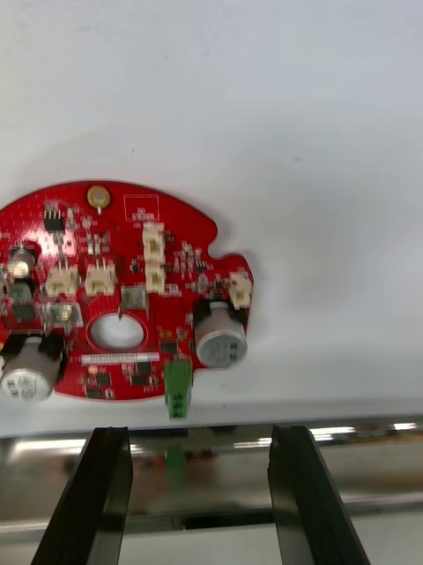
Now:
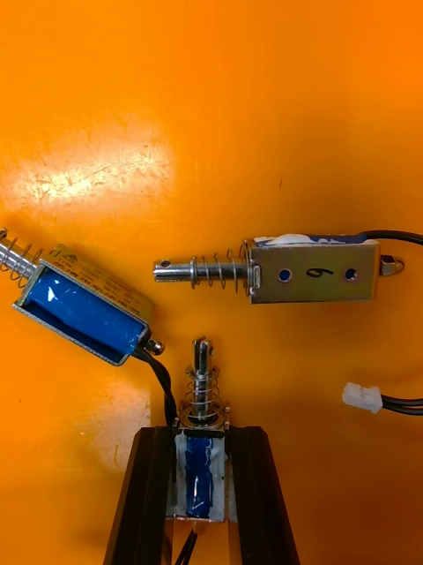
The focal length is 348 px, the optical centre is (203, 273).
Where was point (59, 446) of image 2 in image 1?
out of view
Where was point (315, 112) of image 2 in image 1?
out of view
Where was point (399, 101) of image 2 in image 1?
out of view
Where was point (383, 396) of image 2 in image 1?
out of view
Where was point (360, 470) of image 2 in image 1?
out of view
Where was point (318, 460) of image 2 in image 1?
out of view
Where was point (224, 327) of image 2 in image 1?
out of view
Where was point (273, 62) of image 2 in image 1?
out of view
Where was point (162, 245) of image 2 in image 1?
out of view
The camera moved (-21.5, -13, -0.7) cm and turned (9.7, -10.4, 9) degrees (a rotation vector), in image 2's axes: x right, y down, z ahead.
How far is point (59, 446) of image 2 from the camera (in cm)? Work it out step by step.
Same point in image 1: out of view, so can't triangulate
Depth ≈ 10.9 cm
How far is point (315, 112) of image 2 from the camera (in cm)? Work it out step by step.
Same point in image 1: out of view, so can't triangulate
Depth ≈ 8.8 cm
